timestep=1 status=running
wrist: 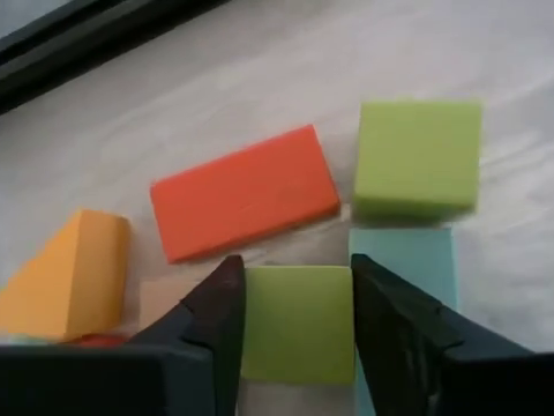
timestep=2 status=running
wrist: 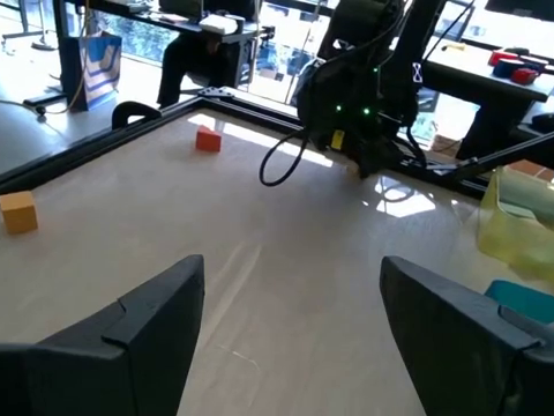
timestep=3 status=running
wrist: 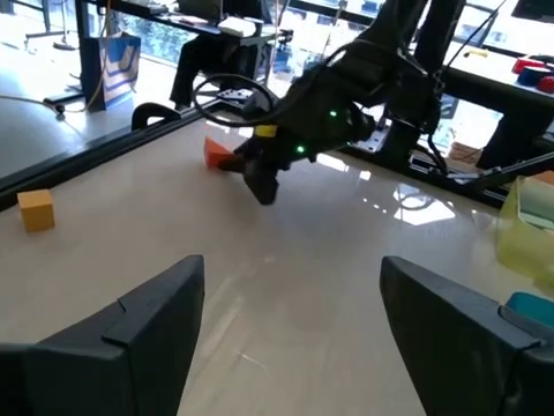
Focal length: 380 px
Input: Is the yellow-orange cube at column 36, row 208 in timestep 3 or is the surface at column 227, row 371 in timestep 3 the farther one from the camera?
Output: yellow-orange cube at column 36, row 208 in timestep 3
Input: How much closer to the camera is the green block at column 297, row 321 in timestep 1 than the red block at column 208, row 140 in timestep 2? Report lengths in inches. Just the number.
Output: 20.3
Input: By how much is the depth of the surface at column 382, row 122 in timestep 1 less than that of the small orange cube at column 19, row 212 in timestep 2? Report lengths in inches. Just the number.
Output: 10.3
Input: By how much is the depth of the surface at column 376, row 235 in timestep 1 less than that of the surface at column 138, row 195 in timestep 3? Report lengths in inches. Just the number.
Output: 14.4
